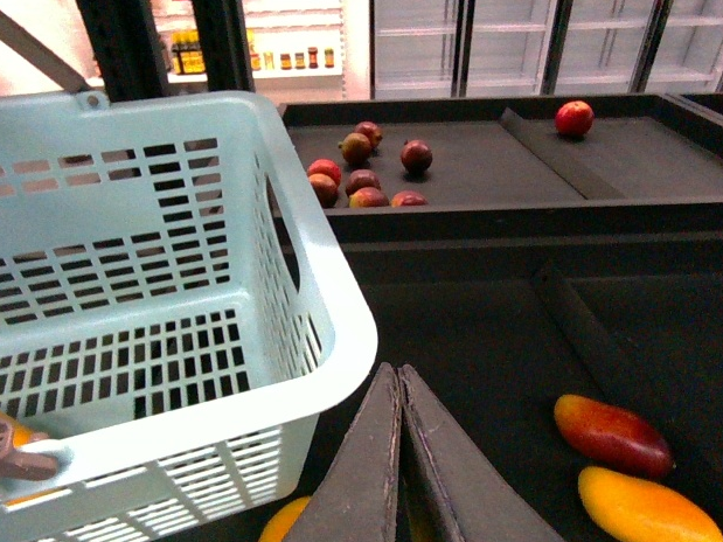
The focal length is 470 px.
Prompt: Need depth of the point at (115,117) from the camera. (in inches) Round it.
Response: approximately 13 inches

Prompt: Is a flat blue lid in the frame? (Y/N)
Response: N

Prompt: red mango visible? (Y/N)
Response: Y

